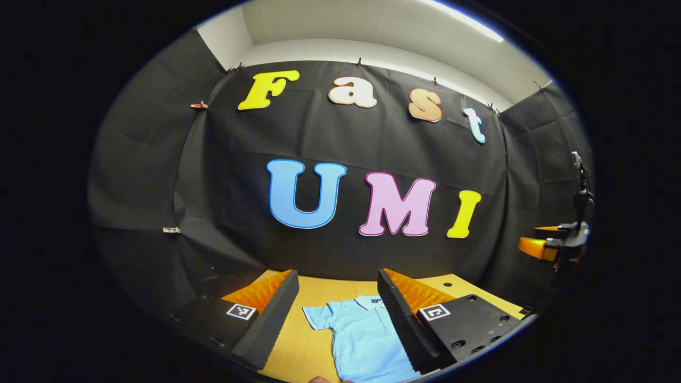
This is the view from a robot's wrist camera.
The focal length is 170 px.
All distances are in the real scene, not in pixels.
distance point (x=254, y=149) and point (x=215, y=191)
Roughly 0.303 meters
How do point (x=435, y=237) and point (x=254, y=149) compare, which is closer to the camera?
Point (x=254, y=149)
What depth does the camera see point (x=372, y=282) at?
Roughly 0.812 meters
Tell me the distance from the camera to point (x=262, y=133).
Roughly 0.676 meters
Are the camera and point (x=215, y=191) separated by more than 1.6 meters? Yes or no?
No
